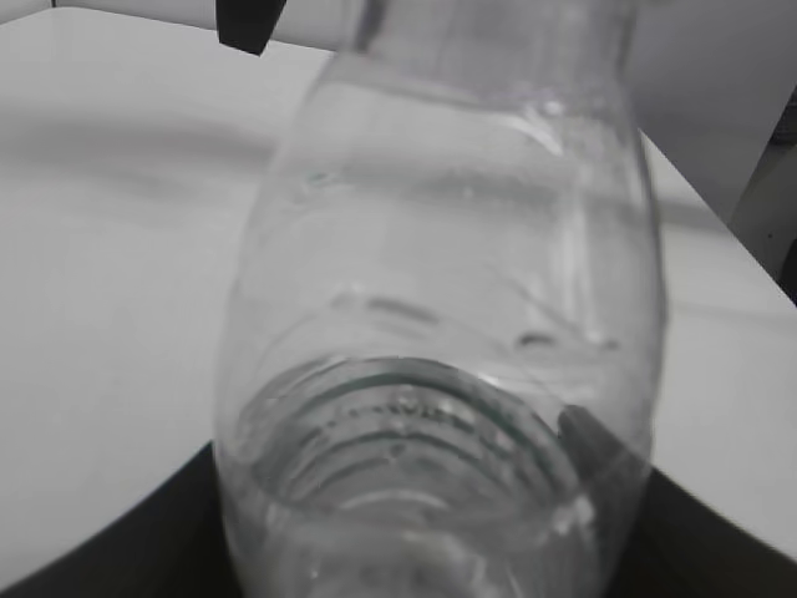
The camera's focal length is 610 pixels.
Give the along-axis distance from the fingertip plane to the bottle @ (441, 349). Use cm.
Still 12.2 centimetres.
hand lined up w/ the bottle @ (441, 349) to within 2.3 centimetres?
no
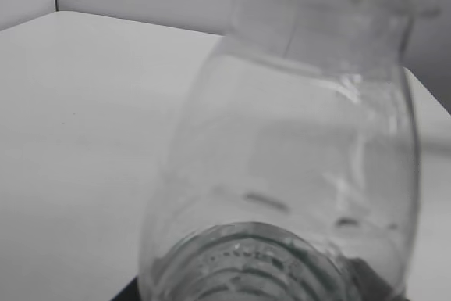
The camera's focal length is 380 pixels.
Give the along-axis distance from the fingertip plane to the bottle @ (279, 230). Use cm.
Still 11.5 centimetres.
hand lined up w/ the bottle @ (279, 230) to within 3 centimetres?
no
